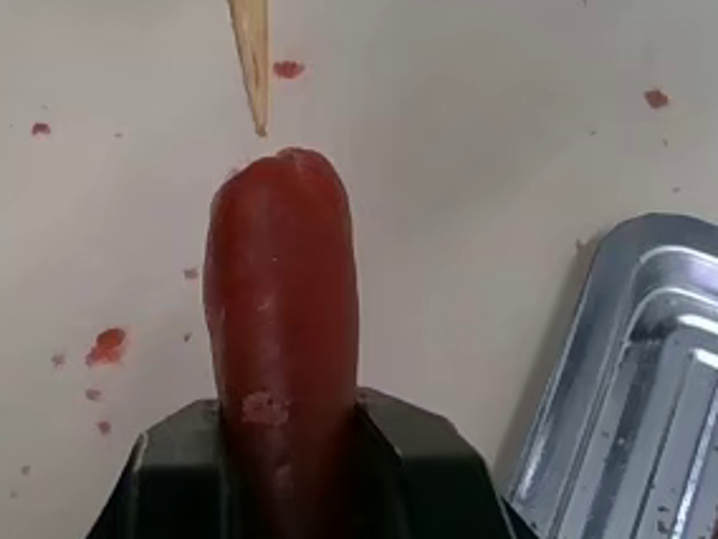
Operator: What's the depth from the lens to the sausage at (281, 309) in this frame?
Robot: Roughly 8.7 cm
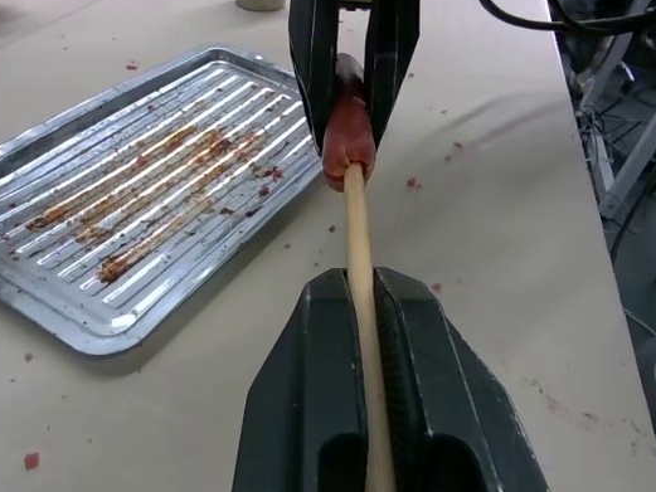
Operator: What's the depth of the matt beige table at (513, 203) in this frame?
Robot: Roughly 27.6 cm
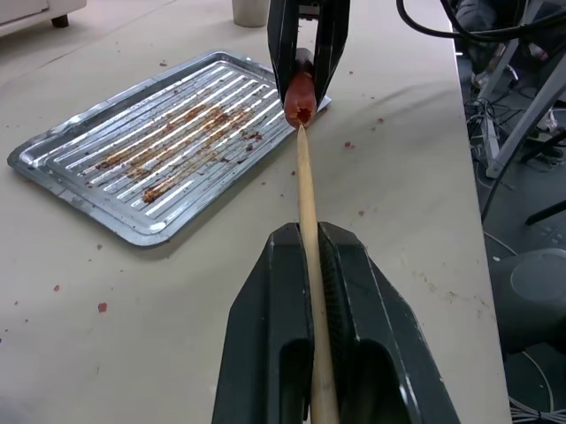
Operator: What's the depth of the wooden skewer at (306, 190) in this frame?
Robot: Roughly 12.0 cm
